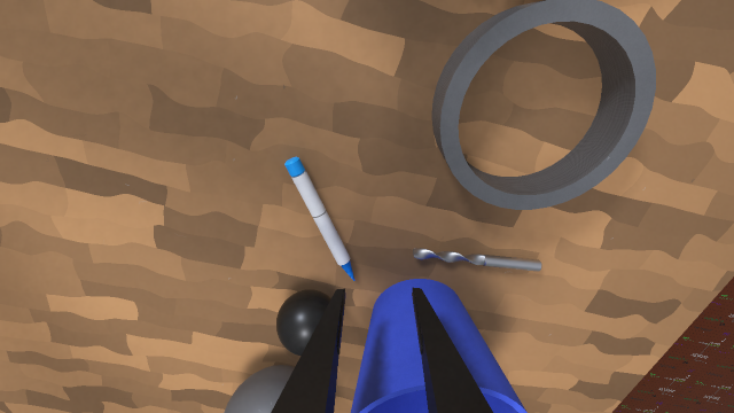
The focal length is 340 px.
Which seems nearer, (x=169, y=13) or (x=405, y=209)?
(x=169, y=13)

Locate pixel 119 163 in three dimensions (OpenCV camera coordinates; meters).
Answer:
(-0.137, -0.024, 0.190)

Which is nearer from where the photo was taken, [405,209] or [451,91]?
[451,91]

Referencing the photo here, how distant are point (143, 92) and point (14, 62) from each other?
61mm

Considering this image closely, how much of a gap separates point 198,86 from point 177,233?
92mm

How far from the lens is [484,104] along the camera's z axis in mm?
173

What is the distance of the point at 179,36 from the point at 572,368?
33.5cm

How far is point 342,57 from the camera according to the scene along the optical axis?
0.164m

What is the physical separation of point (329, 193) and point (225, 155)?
0.060 m

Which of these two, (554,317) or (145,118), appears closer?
(145,118)

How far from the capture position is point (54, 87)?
0.563 ft

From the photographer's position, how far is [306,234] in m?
0.210

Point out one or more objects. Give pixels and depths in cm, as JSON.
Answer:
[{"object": "ball", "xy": [301, 318], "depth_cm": 19.8}, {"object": "pen", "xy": [319, 213], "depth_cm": 19.3}, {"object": "cup", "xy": [403, 359], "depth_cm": 16.1}]

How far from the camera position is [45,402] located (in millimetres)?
288

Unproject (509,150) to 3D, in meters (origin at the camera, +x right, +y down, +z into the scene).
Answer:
(0.077, -0.030, 0.184)

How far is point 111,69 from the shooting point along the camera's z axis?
16.7cm

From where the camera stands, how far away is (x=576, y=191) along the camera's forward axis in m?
0.168

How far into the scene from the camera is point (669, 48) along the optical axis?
0.527 feet
